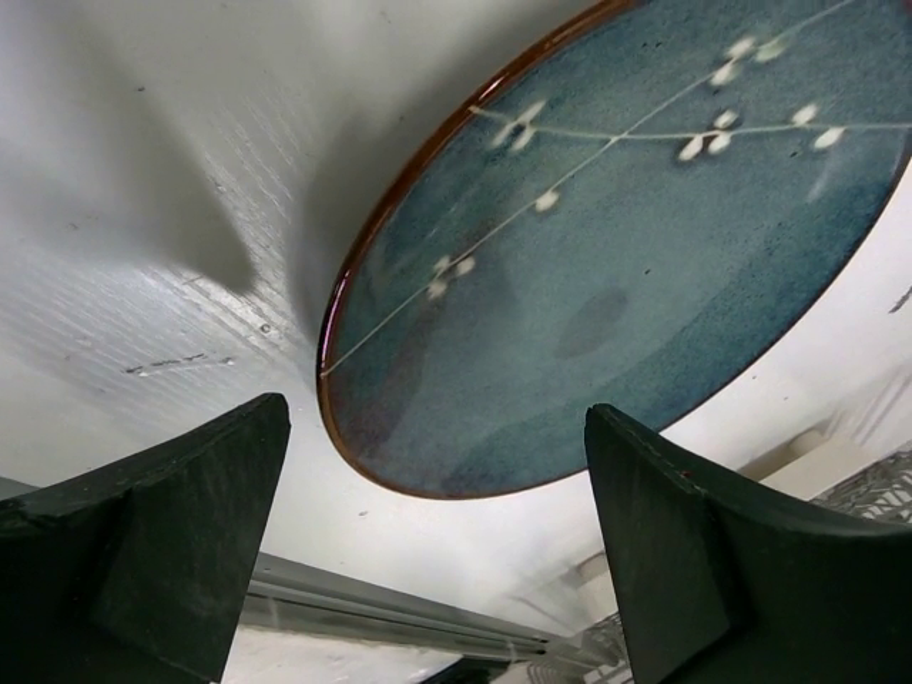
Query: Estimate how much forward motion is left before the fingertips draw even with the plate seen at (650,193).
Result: 6.6 cm
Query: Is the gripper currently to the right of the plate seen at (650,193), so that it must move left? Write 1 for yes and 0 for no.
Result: 0
